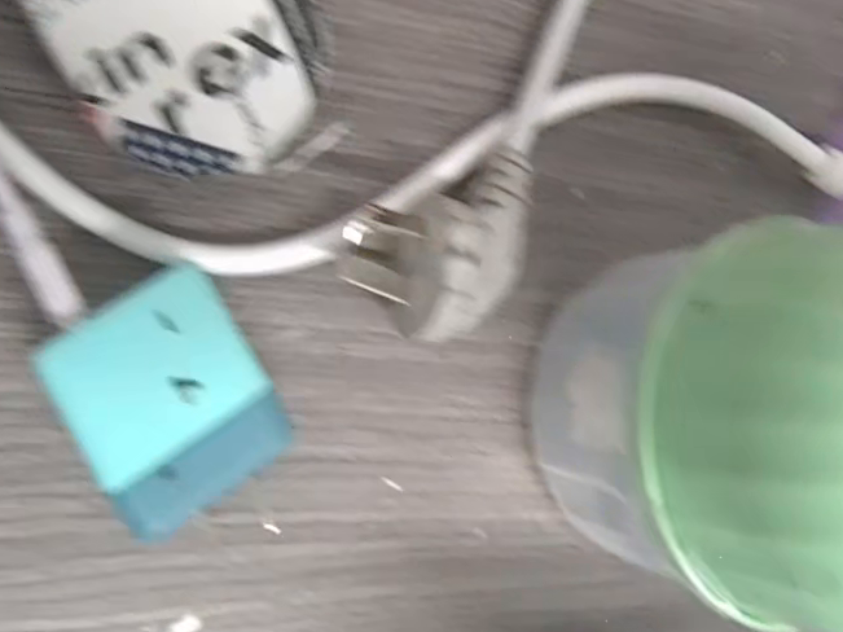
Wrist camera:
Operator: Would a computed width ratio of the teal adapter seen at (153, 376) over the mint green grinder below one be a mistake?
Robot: No.
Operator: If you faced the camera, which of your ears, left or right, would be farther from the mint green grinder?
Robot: Right.
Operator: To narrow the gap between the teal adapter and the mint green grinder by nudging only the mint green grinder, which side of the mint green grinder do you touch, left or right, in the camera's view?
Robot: Right.
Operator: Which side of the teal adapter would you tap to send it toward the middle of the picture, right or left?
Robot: Left.
